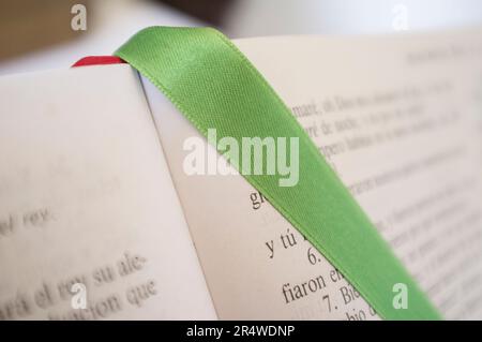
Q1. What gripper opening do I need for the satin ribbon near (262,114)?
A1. I'd estimate 10 mm.

